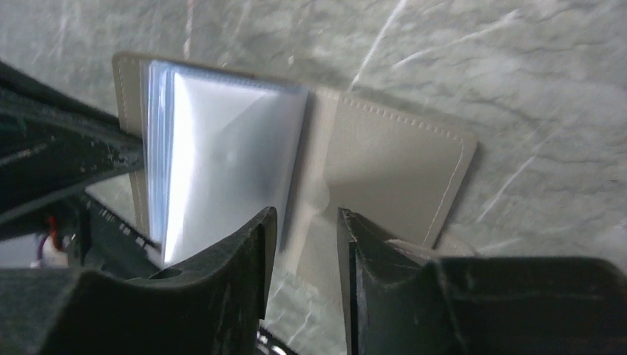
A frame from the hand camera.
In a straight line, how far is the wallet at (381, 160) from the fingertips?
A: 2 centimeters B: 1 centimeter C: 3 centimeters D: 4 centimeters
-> D
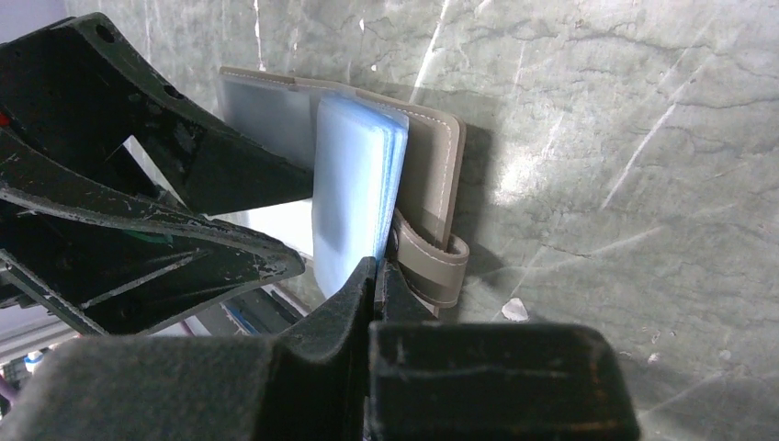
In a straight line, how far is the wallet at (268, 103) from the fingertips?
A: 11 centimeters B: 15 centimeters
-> A
